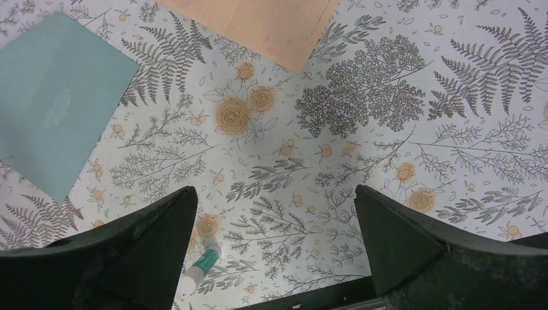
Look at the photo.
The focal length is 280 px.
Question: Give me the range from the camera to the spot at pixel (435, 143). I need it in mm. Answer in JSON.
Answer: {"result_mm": 315}

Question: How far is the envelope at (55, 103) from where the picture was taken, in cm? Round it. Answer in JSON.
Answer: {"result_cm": 37}

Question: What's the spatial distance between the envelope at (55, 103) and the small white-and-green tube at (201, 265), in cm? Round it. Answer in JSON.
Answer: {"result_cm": 29}

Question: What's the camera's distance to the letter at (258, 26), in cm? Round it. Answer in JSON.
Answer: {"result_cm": 33}

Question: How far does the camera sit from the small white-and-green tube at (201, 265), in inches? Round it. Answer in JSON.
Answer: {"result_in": 12}

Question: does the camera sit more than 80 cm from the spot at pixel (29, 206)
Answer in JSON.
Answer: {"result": false}

